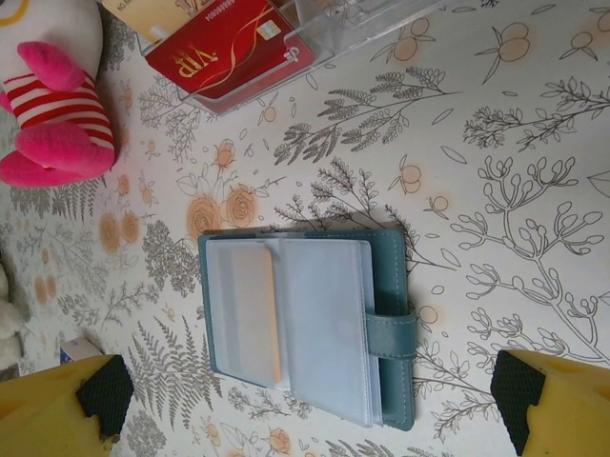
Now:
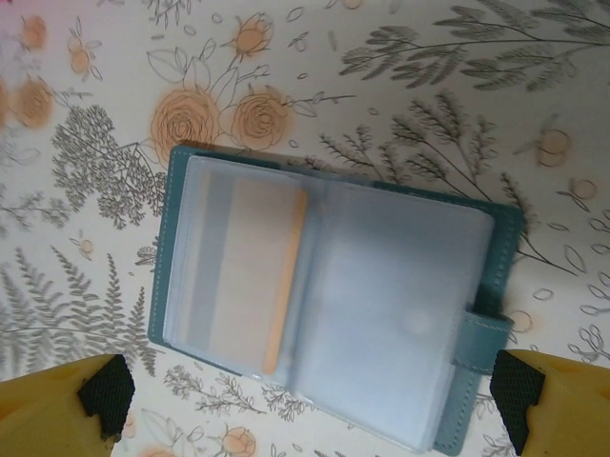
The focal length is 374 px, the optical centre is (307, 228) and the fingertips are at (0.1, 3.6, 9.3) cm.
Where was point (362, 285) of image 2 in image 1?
[310, 308]
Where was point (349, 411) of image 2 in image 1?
[324, 402]
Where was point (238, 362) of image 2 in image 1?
[259, 377]
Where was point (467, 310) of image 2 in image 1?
[369, 313]
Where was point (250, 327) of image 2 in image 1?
[260, 350]
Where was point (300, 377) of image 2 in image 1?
[294, 382]
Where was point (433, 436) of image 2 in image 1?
[377, 412]
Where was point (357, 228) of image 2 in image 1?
[298, 268]
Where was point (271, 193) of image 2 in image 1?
[250, 255]
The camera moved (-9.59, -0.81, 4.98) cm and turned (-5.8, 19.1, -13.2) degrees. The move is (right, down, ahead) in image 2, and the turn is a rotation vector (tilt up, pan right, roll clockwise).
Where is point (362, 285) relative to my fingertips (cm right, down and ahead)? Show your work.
Same point in image 1: (310, 308)
Lens distortion: small
With the camera's turn undone = (310, 308) rotated by (5.8, -19.1, 13.2) degrees = (168, 256)
Disparity in x = 168 - 362 = -194 px
Pixels from centre = 168 - 307 = -139 px
Depth = (focal length * move right - pixels from centre * move ahead) / disparity = (374 * (-9.59) - (-139) * 4.98) / (-194) = (-3586.66 - (-692.22)) / (-194) = -2894.44 / (-194) = 14.9 cm
Right of the camera = (x - centre x) * depth / focal length = (362 - 307) * 14.9 / 374 = 2.2 cm
Down from the camera = (y - centre y) * depth / focal length = (285 - 228) * 14.9 / 374 = 2.3 cm
Offset = (right, down, depth) - fingertips = (2.2, 2.3, 14.9) - (0.1, 3.6, 9.3) = (2.1, -1.3, 5.6) cm
Would closing now pinch that exact spot? no
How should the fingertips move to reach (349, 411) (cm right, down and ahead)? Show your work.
Same point in image 1: (324, 402)
Lens distortion: small
With the camera's turn undone = (324, 402) rotated by (5.8, -19.1, 13.2) degrees = (162, 351)
Disparity in x = 162 - 349 = -187 px
Pixels from centre = 162 - 307 = -145 px
Depth = (focal length * move right - pixels from centre * move ahead) / disparity = (374 * (-9.59) - (-145) * 4.98) / (-187) = (-3586.66 - (-722.1)) / (-187) = -2864.56 / (-187) = 15.3 cm
Right of the camera = (x - centre x) * depth / focal length = (349 - 307) * 15.3 / 374 = 1.7 cm
Down from the camera = (y - centre y) * depth / focal length = (411 - 228) * 15.3 / 374 = 7.5 cm
Offset = (right, down, depth) - fingertips = (1.7, 7.5, 15.3) - (0.1, 3.6, 9.3) = (1.6, 3.9, 6.0) cm
Would closing now pinch that exact spot? no
